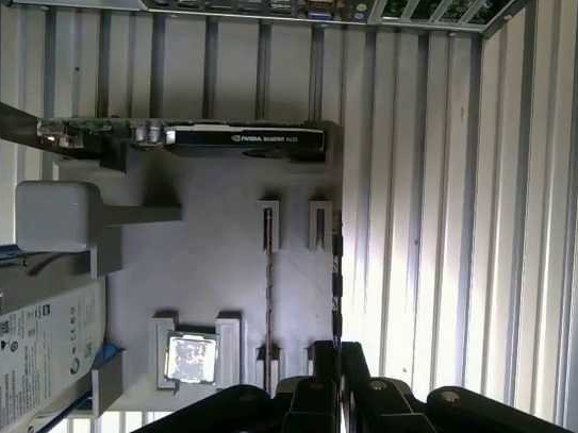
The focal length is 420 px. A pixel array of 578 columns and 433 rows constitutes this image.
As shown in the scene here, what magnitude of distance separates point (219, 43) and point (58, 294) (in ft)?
0.66

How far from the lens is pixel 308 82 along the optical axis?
0.31 m

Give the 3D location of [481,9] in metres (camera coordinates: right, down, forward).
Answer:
(0.124, -0.133, 0.265)

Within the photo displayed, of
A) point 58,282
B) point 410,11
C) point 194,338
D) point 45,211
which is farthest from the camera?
point 194,338

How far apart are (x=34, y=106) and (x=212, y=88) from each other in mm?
132

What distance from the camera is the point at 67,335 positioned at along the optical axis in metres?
0.26

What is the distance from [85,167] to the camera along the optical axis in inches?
12.11

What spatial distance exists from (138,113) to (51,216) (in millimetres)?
162

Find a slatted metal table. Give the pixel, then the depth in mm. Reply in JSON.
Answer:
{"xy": [425, 232], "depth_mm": 312}

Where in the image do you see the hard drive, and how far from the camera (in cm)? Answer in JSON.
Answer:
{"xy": [31, 360], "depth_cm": 23.0}

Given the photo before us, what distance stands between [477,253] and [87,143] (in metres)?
0.28

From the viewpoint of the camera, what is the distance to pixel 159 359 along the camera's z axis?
303 mm

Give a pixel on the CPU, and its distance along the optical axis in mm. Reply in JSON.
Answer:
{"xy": [192, 360], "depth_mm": 301}

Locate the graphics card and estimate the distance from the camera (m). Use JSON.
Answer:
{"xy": [245, 135], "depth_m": 0.235}

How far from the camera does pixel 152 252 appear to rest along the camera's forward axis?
0.31 meters

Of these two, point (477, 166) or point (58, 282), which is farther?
point (477, 166)

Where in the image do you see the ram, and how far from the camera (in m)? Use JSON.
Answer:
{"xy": [269, 283], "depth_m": 0.306}

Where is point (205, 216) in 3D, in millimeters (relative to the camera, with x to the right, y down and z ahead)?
(-60, 0, 308)

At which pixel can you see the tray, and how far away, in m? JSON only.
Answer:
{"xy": [212, 263], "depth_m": 0.309}

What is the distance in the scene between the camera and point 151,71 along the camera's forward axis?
315 mm

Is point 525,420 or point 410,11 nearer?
point 525,420

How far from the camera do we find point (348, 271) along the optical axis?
31.3 cm

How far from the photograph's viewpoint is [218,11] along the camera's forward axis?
0.973 feet
